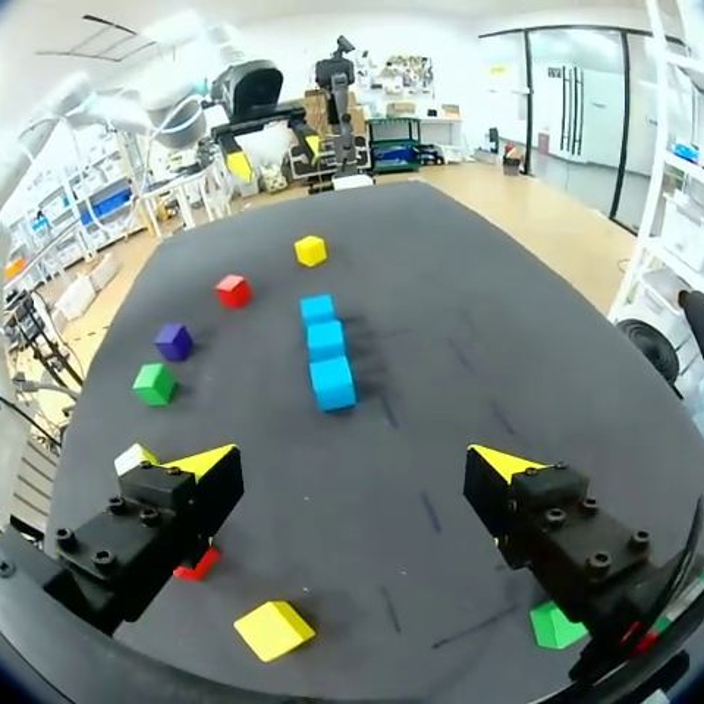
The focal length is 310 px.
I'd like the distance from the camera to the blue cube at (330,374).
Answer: 0.238 m
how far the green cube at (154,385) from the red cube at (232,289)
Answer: 0.154 m
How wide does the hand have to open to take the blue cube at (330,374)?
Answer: 0.030 m
